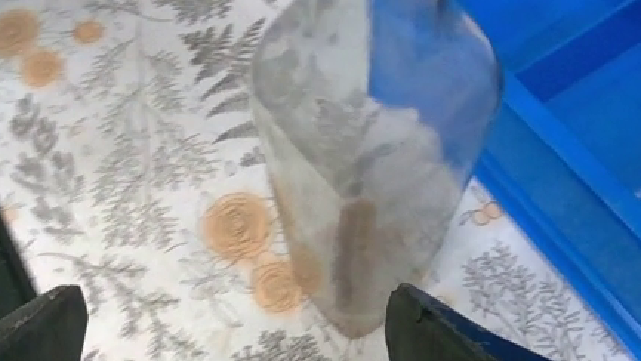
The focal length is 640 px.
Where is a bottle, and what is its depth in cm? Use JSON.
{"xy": [372, 141], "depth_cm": 14.8}
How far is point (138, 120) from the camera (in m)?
0.39
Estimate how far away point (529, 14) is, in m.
0.37
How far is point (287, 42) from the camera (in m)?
0.15
